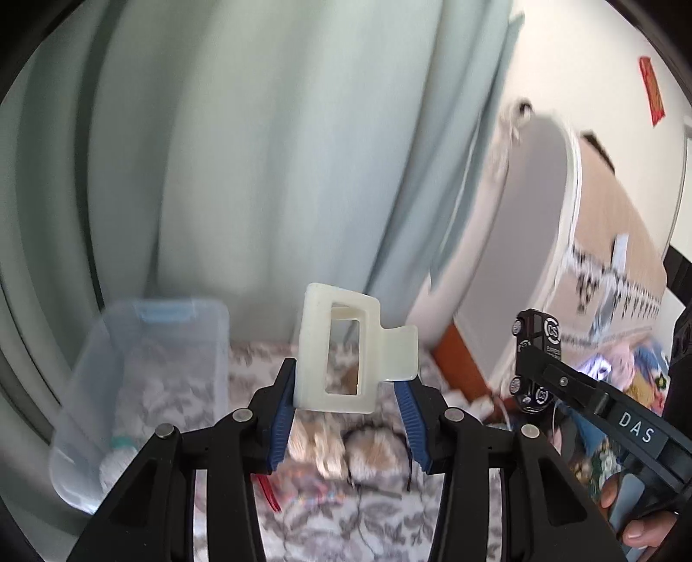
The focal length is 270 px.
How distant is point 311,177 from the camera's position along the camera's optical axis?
12.55 inches

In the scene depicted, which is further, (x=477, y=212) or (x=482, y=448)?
(x=477, y=212)

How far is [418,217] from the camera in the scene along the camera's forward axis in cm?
37.2

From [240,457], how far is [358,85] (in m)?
0.36

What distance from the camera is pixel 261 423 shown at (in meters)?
0.08

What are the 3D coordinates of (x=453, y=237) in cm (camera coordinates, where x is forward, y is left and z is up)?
(37.1, -16.4, 8.8)

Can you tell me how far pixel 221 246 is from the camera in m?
0.37

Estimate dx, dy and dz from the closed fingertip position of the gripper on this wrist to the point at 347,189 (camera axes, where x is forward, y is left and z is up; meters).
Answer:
(0.209, -0.004, 0.179)

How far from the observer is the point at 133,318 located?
328mm

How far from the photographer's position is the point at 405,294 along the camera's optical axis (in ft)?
1.56

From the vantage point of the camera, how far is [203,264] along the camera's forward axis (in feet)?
1.30

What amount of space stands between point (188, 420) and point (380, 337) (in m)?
0.40

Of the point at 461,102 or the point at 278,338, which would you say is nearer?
the point at 461,102

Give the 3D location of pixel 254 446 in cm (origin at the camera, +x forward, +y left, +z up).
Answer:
(7.0, 2.8, -4.7)

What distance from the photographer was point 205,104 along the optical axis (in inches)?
9.80

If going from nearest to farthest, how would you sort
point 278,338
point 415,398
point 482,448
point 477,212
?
point 482,448 → point 415,398 → point 477,212 → point 278,338

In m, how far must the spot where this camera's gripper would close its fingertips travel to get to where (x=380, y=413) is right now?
0.36

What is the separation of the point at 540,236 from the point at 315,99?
380 millimetres

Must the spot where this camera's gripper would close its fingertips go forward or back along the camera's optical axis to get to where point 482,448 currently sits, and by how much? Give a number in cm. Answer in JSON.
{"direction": "back", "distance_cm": 6.9}

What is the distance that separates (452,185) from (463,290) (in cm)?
24.4

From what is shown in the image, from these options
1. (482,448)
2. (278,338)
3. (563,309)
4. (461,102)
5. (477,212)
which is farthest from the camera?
(278,338)

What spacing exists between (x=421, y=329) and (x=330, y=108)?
1.511ft

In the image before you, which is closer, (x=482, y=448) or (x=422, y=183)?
(x=482, y=448)

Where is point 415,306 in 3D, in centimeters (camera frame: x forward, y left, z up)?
(51.2, -13.9, -2.0)

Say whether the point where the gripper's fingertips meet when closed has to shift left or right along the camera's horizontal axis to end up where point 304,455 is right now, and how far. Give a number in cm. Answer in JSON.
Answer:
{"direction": "left", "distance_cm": 5.5}

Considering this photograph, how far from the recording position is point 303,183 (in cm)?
32.1

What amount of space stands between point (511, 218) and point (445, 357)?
32.6 cm
